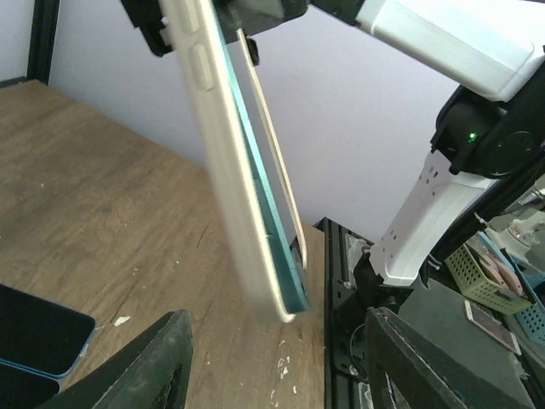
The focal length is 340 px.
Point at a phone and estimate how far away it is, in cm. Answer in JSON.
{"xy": [46, 334], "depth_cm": 34.5}
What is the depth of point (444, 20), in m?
0.27
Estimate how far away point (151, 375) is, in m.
0.07
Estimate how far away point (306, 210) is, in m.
0.84
